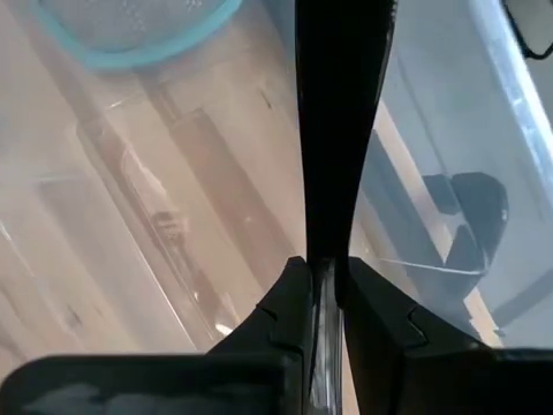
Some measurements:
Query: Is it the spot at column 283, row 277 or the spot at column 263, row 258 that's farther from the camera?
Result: the spot at column 263, row 258
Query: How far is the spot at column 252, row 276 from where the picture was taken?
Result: 10.0 inches
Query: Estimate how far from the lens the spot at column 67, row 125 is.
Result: 9.2 inches
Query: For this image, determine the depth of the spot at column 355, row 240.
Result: 10.3 inches
